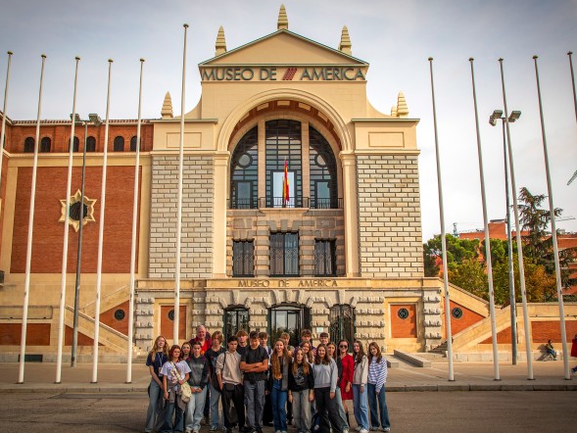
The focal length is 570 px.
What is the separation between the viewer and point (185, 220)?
110 ft

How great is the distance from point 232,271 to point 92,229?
9.06 meters

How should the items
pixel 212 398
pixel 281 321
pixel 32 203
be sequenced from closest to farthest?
pixel 212 398 < pixel 32 203 < pixel 281 321

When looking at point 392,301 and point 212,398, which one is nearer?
point 212,398

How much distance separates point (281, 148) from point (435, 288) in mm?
13390

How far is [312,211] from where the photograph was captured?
3569 centimetres

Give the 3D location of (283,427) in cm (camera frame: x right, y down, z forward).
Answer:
(-9, 405, 1087)

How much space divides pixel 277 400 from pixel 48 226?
28642mm

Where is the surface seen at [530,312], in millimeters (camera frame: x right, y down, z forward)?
(12511, 4989, 29338)

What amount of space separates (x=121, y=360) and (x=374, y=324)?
13.2 m

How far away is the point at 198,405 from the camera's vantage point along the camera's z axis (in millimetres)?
11274

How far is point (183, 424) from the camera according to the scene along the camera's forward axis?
36.5ft

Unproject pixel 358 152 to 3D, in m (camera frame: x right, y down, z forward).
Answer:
(4.21, -3.88, 34.44)

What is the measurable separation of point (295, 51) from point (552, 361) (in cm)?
2328

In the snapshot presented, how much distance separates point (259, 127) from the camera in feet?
122

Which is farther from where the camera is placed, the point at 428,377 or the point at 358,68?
the point at 358,68

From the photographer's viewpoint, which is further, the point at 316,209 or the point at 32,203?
the point at 316,209

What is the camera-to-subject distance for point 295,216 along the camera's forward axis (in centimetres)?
3541

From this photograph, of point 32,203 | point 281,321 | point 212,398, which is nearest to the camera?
point 212,398

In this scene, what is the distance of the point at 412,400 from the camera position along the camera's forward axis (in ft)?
51.1

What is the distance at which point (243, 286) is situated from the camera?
30752mm

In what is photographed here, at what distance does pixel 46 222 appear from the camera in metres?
35.5

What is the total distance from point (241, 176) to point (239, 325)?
10.2 meters
